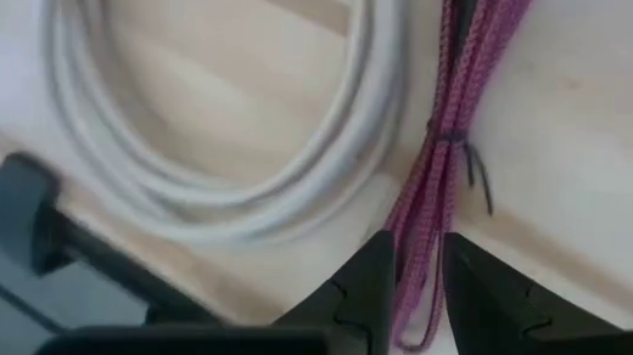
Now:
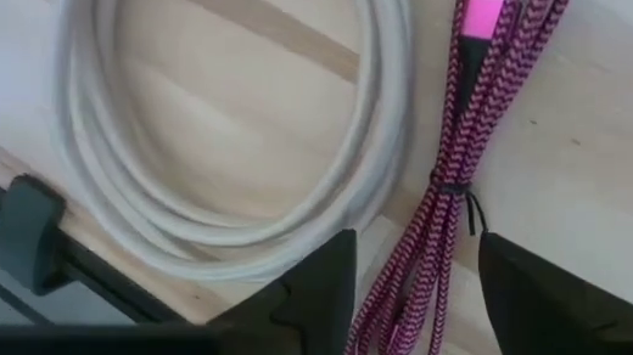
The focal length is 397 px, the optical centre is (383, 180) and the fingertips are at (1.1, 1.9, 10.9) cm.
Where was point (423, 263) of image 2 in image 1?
[423, 217]
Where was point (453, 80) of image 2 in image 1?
[448, 23]
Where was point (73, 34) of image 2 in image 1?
[58, 0]
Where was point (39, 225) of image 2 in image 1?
[33, 203]
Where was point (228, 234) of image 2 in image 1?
[219, 194]
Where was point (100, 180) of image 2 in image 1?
[90, 144]
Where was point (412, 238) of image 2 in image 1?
[411, 190]
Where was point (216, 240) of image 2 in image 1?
[206, 200]
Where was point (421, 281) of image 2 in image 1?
[422, 238]
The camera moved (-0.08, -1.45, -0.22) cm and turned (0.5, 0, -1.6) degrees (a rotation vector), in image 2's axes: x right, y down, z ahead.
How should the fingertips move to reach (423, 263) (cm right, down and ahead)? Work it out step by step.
In image 1: (423, 217)
Lens distortion: small
Corrected for the turn = (423, 217) rotated by (-0.5, 0, 1.6) degrees = (422, 222)
Parallax in y = 222 − 263 = -41 px
Pixels from centre = 222 − 180 = 42 px
Depth = (focal length × move down − pixels from centre × move ahead) ÷ parallax = (397 × (-1.45) − 42 × (-0.22)) ÷ (-41) = (-575.65 − (-9.24)) ÷ (-41) = -566.41 ÷ (-41) = 13.8 cm
Right of the camera = (x − centre x) × depth ÷ focal length = (423 − 383) × 13.8 ÷ 397 = 1.4 cm
Down from the camera = (y − centre y) × depth ÷ focal length = (263 − 180) × 13.8 ÷ 397 = 2.9 cm
From the fingertips = (right, down, depth) − fingertips = (1.4, 2.9, 13.8) − (1.1, 1.9, 10.9) = (0.3, 1.0, 2.9) cm
Would closing now pinch that exact spot? no
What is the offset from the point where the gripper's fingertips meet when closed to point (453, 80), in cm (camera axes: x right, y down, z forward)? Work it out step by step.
In image 1: (448, 23)
Lens distortion: small
Corrected for the turn = (448, 23) rotated by (-0.5, 0, 1.6) degrees = (452, 29)
Parallax in y = 29 − 80 = -51 px
Pixels from centre = 29 − 180 = -151 px
Depth = (focal length × move down − pixels from centre × move ahead) ÷ parallax = (397 × (-1.45) − (-151) × (-0.22)) ÷ (-51) = (-575.65 − 33.22) ÷ (-51) = -608.87 ÷ (-51) = 11.9 cm
Right of the camera = (x − centre x) × depth ÷ focal length = (453 − 383) × 11.9 ÷ 397 = 2.1 cm
Down from the camera = (y − centre y) × depth ÷ focal length = (80 − 180) × 11.9 ÷ 397 = -3.0 cm
From the fingertips = (right, down, depth) − fingertips = (2.1, -3.0, 11.9) − (1.1, 1.9, 10.9) = (1.0, -4.9, 1.0) cm
Would closing now pinch that exact spot? no
